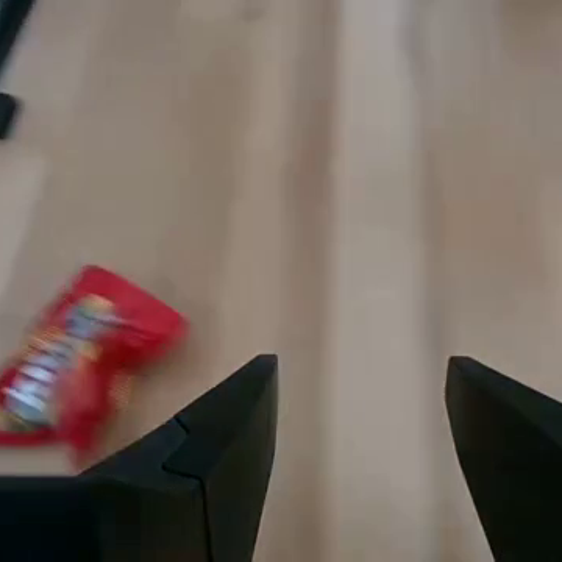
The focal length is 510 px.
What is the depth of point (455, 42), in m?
0.285
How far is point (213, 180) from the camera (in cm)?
24.2
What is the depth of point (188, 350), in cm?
20.3
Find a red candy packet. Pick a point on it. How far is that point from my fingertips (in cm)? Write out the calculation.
Where the fingertips would meet: at (368, 369), depth ≈ 10.9 cm
Red candy packet: at (108, 327), depth ≈ 19.4 cm
Forward = object depth - fingertip depth = 19.4 - 10.9 = 8.5 cm
Right of the fingertips ≈ -9.2 cm
Down from the fingertips ≈ -0.2 cm
Distance = √(forward² + right² + down²) = √(8.5² + (-9.2)² + (-0.2)²) = 12.5 cm
